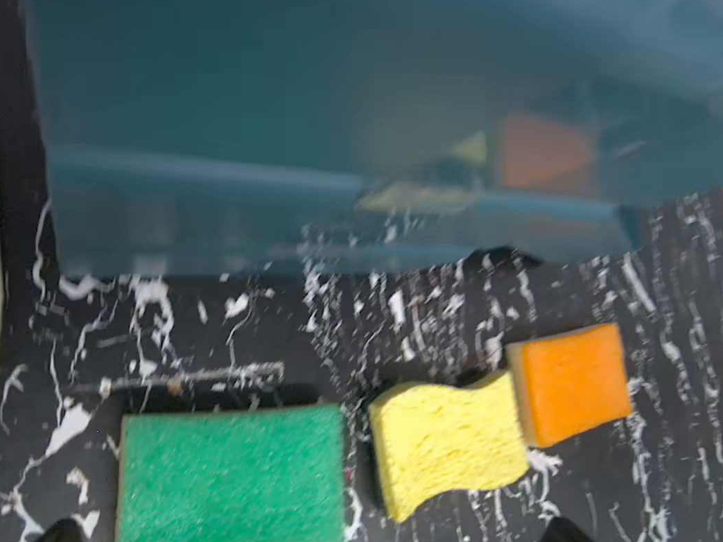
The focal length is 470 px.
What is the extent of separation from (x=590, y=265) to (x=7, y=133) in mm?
443

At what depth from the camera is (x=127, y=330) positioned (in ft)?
0.725

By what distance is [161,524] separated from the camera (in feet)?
0.664

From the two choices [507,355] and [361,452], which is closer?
[361,452]

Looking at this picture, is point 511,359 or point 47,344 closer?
point 47,344

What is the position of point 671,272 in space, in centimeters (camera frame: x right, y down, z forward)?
(31.5, 0.1, 51.3)

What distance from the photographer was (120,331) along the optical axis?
219 millimetres

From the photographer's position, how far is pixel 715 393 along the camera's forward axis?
523 mm

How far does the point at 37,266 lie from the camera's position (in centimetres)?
20.6

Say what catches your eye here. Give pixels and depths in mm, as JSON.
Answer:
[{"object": "green scouring sponge", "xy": [234, 493], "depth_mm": 221}]

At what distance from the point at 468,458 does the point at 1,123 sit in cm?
31.3

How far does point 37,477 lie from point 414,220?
196 mm

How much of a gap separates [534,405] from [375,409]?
135 mm

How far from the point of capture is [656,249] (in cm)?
50.4

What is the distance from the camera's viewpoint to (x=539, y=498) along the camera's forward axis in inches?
14.28

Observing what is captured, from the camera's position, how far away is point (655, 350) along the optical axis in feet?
1.562

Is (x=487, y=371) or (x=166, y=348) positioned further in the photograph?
(x=487, y=371)

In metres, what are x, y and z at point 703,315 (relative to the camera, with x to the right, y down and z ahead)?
(0.362, 0.045, 0.536)
